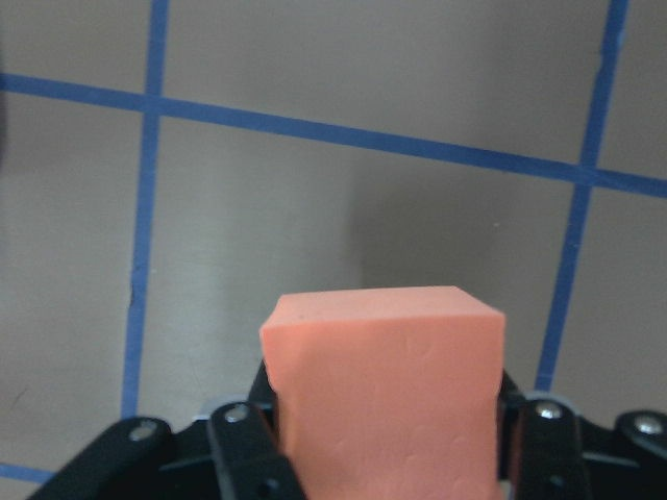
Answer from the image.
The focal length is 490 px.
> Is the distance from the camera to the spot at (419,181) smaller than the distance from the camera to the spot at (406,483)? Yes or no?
no
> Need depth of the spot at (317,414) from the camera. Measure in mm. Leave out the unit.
127
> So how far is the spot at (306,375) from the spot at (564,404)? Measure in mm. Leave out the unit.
61
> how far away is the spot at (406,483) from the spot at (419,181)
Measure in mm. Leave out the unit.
174
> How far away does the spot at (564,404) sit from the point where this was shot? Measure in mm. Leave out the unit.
109
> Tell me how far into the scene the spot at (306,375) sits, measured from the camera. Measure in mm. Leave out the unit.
126
